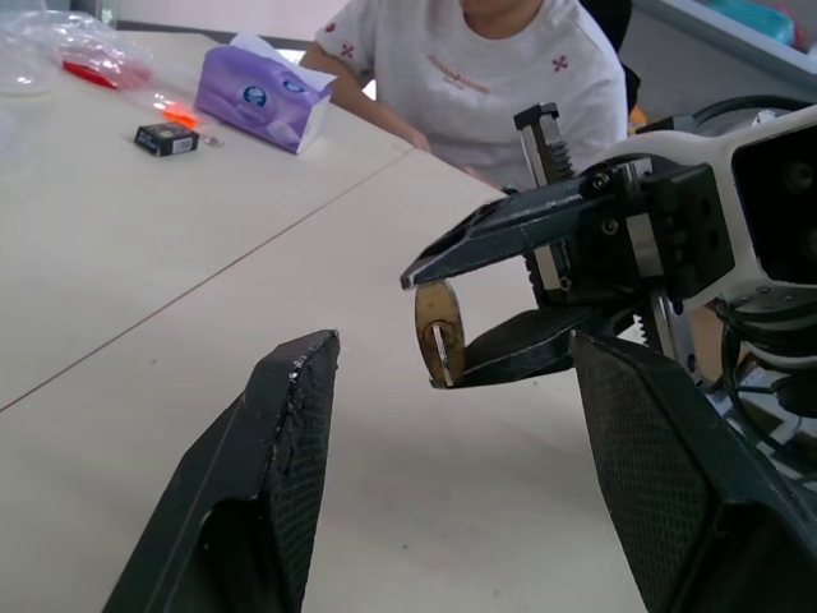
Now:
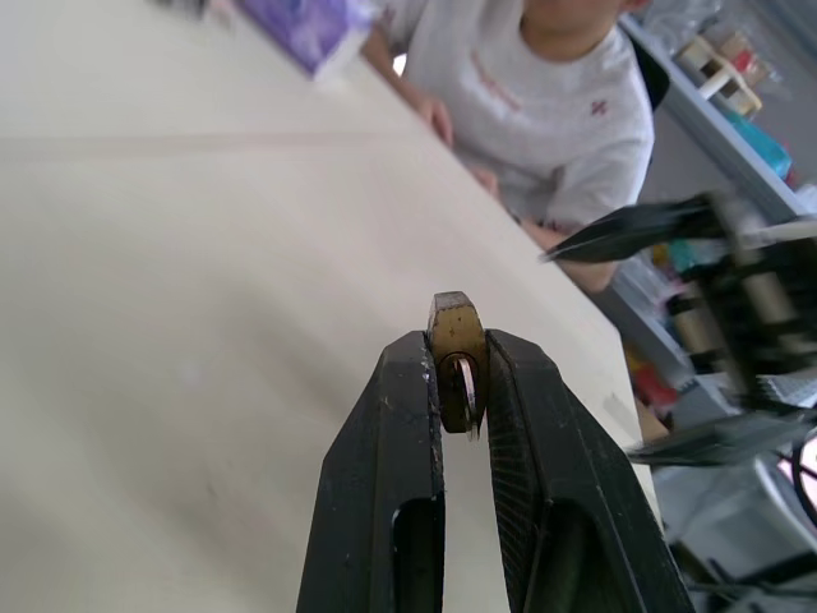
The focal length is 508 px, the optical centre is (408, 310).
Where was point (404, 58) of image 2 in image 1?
[373, 82]
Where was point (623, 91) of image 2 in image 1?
[578, 39]
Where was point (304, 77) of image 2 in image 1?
[290, 154]
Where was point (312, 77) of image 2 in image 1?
[296, 152]
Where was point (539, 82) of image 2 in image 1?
[498, 60]
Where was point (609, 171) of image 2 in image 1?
[589, 116]
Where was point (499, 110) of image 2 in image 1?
[471, 99]
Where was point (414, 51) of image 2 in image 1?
[379, 73]
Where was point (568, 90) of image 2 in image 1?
[527, 57]
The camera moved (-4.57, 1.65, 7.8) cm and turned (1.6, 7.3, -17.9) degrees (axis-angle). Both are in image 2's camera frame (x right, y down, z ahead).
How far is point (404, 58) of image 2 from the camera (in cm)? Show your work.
Match in image 1: (373, 82)
Lens distortion: small
Without the rotation = (373, 82) rotated by (-1.6, -7.3, 17.9) degrees = (379, 87)
Disparity in y = 87 - 58 = 29 px
Pixels from centre = 87 - 310 = -223 px
Depth = (focal length * move down - pixels from centre * move ahead) / disparity = (508 * 1.65 - (-223) * 7.8) / 29 = (838.2 - (-1739.4)) / 29 = 2577.6 / 29 = 88.9 cm
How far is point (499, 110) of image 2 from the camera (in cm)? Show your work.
Match in image 1: (471, 99)
Lens distortion: small
Without the rotation = (471, 99) rotated by (-1.6, -7.3, 17.9) degrees = (465, 137)
Disparity in x = 465 - 499 = -34 px
Pixels from centre = 465 - 408 = 57 px
Depth = (focal length * move right - pixels from centre * move ahead) / disparity = (508 * (-4.57) - 57 * 7.8) / (-34) = (-2321.56 - 444.6) / (-34) = -2766.16 / (-34) = 81.4 cm
